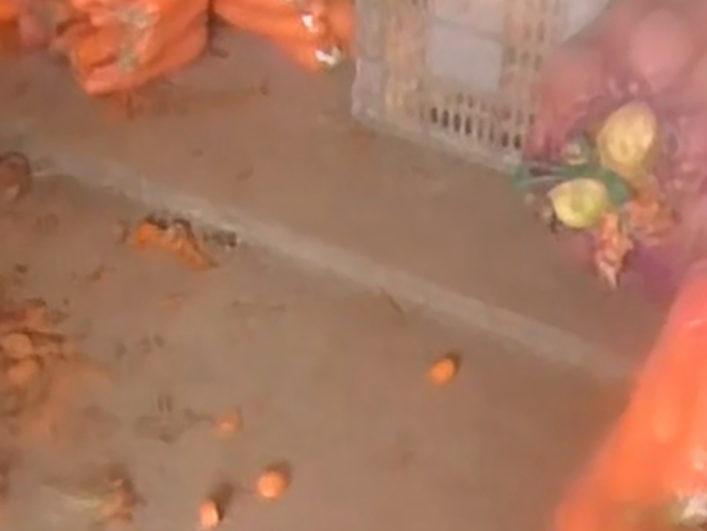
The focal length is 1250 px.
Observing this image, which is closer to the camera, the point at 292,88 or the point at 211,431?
the point at 211,431

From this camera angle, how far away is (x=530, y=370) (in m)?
1.369

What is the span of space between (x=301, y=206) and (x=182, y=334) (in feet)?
0.914

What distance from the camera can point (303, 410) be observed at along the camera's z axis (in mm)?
1325

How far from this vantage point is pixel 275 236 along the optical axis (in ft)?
5.107

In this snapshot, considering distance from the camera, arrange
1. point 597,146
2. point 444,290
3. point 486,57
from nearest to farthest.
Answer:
point 597,146 → point 444,290 → point 486,57

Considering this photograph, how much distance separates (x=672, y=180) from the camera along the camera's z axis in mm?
1218

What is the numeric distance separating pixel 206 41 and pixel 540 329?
835mm

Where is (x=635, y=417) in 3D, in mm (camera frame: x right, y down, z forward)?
(231, 124, 1030)

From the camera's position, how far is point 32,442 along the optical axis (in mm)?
1266

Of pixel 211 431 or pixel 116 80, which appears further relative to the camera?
pixel 116 80

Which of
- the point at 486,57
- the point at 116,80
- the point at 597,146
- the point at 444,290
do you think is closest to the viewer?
the point at 597,146

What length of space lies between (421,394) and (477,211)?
33.8 centimetres

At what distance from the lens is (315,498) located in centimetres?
121.9

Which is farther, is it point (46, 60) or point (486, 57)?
point (46, 60)

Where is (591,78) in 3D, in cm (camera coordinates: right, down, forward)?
(23.8, -18.7, 125.5)

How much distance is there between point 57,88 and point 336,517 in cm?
92.3

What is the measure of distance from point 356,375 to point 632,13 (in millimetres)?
478

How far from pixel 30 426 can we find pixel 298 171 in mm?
558

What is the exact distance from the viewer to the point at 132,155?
173.2cm

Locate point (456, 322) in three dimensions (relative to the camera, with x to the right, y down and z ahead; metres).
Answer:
(0.116, 0.064, 1.413)

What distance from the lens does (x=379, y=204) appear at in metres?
1.603

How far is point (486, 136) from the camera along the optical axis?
1637 mm
